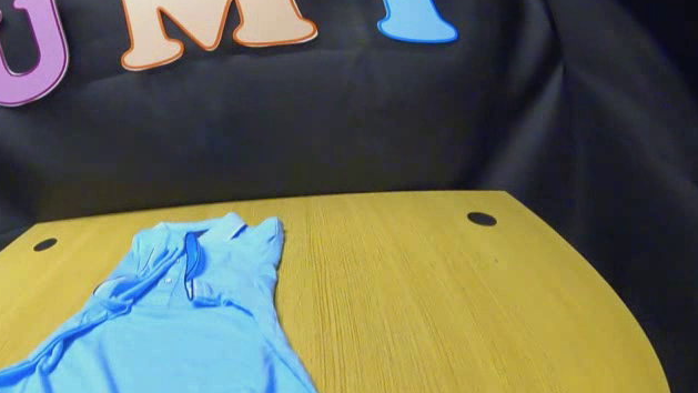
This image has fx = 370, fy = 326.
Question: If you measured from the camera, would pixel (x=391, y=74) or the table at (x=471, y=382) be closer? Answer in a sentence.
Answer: It looks like the table at (x=471, y=382) is nearer.

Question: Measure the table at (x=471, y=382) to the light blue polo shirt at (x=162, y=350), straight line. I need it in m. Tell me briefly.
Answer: About 0.31 m, straight-line.

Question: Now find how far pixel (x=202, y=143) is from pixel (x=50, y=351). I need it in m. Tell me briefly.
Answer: ~0.49 m

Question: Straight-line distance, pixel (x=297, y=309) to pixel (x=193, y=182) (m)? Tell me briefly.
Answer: About 0.41 m.

